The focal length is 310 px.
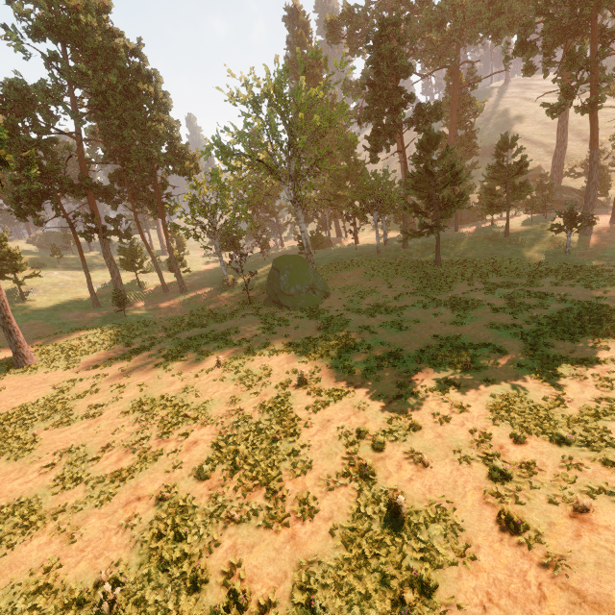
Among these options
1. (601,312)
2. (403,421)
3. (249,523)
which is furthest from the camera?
(601,312)

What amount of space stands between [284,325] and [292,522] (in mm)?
17685

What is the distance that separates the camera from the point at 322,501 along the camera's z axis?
1020 centimetres

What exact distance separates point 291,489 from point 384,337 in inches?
534

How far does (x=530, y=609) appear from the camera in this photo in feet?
21.3

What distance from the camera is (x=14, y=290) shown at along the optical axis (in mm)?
43375

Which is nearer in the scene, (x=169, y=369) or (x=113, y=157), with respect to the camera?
(x=169, y=369)

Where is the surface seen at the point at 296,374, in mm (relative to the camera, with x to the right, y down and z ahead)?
(-659, 3981, 18328)

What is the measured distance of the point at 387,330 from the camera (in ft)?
76.8

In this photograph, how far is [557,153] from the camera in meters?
47.6

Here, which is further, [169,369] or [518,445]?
[169,369]

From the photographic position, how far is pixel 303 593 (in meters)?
7.74

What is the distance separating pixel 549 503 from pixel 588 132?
84.0 metres

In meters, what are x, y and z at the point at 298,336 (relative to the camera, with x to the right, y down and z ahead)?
(-0.71, 2.26, 23.75)

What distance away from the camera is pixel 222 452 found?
1296 cm

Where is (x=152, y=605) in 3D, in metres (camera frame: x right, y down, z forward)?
(-4.03, 7.74, 7.98)

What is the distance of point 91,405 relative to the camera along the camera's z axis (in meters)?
18.0

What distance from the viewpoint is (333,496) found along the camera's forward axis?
10.3 m

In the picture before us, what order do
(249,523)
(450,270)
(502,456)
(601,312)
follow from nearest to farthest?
(249,523) → (502,456) → (601,312) → (450,270)

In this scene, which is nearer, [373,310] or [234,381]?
[234,381]

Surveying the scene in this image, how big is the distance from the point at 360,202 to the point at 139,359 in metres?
32.2

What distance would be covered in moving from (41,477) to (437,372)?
19.2 meters

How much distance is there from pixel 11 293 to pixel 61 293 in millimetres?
5815
